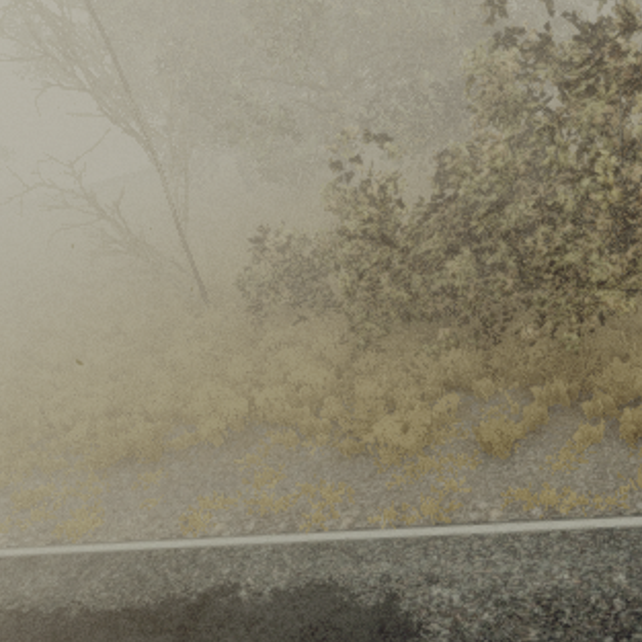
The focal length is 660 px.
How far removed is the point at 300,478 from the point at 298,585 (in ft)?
8.22

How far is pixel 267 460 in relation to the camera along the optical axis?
10666 mm

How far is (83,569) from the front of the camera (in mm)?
9008

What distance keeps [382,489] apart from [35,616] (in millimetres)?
4980

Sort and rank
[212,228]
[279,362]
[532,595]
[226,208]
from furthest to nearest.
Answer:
[226,208] > [212,228] > [279,362] > [532,595]

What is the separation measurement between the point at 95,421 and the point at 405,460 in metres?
7.18

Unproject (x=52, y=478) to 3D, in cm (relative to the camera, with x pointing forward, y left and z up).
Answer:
(1181, 490, -295)

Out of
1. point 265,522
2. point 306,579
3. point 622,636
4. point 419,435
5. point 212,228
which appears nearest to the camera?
point 622,636

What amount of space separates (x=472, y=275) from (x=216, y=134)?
618 inches

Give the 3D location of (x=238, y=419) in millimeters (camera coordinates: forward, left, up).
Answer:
(11759, 1473, -1847)

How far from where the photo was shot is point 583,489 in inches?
316

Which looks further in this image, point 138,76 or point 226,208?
point 226,208

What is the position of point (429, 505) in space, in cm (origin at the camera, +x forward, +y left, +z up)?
(826, -143, -244)

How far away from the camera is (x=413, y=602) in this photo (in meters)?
6.81

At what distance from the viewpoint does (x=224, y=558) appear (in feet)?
27.5

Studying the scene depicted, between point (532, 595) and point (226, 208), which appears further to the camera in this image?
point (226, 208)

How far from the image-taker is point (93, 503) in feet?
35.8

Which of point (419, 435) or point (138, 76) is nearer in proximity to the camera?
point (419, 435)

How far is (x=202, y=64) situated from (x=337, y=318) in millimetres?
11382

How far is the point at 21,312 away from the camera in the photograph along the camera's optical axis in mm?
23117

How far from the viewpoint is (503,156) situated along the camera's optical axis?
940 centimetres

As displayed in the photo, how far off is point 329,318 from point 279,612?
9.42 m

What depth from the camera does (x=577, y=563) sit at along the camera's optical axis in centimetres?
673
